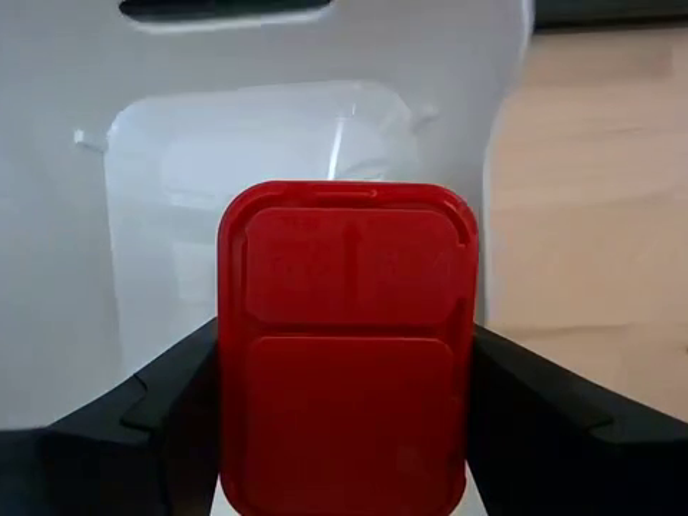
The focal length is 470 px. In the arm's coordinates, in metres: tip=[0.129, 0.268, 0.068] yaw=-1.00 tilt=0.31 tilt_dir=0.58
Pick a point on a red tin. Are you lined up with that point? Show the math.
Red tin: at (344, 344)
Spot straight below the gripper: (330, 343)
Offset right in the image ≈ 0.000 m
Offset up in the image ≈ 0.006 m
Image right, in the arm's axes = (cos(yaw), sin(yaw)) = (cos(-1.00), sin(-1.00)) = (0.540, -0.841)
Image up, in the arm's axes = (-sin(yaw), cos(yaw)) = (0.841, 0.540)
Move = offset right × image right + offset up × image up = 0.000 × (0.540, -0.841) + 0.006 × (0.841, 0.540) = (0.005, 0.003) m
Goal = tip + move = (0.129, 0.268) + (0.005, 0.003) = (0.134, 0.271) m
Distance to move = √(0.005² + 0.003²) = 0.006 m
Lined up (within 0.02 m)? 0.006 < 0.02, so yes
